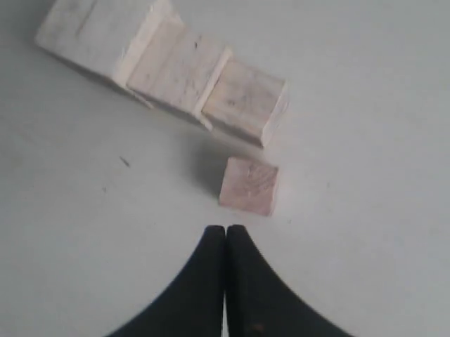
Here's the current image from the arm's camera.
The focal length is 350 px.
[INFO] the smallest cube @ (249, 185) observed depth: 0.25 metres
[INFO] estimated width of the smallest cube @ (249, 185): 0.04 metres
